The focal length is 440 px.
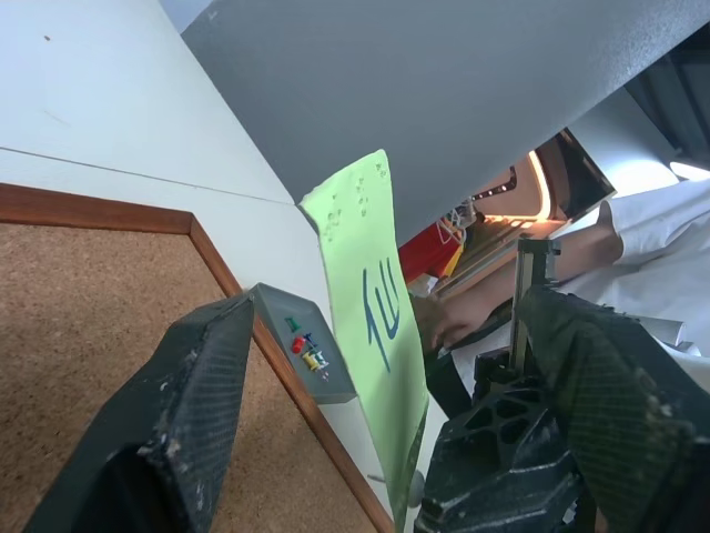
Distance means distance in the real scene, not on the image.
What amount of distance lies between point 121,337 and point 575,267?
0.782m

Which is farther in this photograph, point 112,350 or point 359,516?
point 359,516

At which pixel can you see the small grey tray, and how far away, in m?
(305,339), 0.341 m

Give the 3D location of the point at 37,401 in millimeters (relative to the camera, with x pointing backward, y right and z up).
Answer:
(-129, -95, -40)

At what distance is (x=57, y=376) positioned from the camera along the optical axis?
0.139 meters

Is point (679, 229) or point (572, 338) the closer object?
point (572, 338)

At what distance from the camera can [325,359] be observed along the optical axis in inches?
13.68

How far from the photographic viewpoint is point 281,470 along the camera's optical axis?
20.3 centimetres

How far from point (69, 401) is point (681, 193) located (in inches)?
36.15

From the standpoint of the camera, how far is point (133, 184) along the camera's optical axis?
0.910ft

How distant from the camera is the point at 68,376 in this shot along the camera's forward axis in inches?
5.61

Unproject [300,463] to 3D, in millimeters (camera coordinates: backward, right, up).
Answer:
(-219, -27, -98)

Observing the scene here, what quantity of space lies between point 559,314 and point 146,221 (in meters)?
0.216

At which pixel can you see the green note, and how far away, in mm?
(373, 323), 109 mm

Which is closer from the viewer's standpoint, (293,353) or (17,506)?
(17,506)

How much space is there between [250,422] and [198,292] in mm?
78

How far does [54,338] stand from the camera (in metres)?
0.147

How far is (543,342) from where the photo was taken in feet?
0.307

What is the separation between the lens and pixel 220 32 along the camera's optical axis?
683mm
